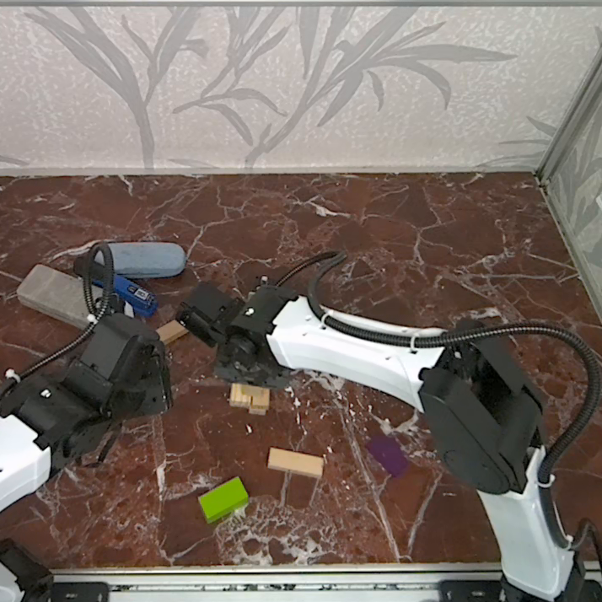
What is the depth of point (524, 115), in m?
1.191
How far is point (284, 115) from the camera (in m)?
1.189
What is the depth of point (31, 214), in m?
1.180
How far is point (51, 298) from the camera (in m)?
1.022
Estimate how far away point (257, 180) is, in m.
1.232
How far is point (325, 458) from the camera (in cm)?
87.8
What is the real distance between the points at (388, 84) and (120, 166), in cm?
55.3
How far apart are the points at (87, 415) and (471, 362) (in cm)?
35.8
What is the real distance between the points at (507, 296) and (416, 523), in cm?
42.6
